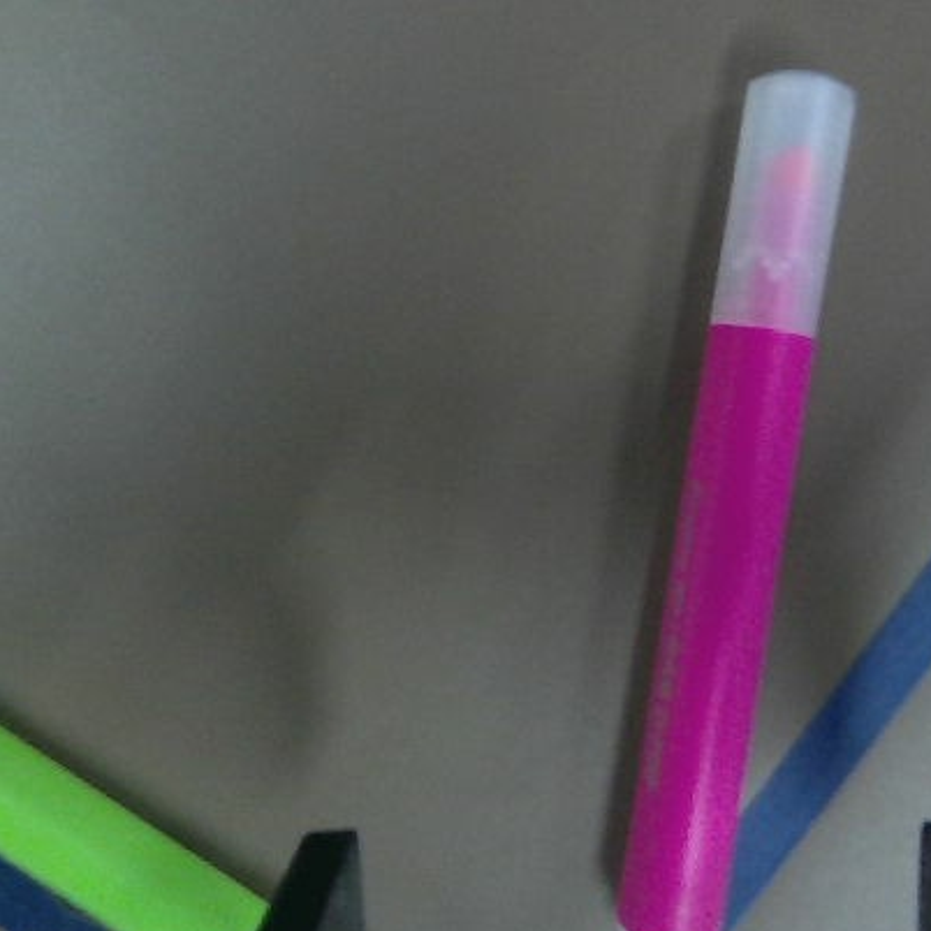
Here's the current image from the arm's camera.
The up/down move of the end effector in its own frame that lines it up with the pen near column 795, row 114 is 11.0cm up.
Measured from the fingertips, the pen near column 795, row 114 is 11.2cm away.
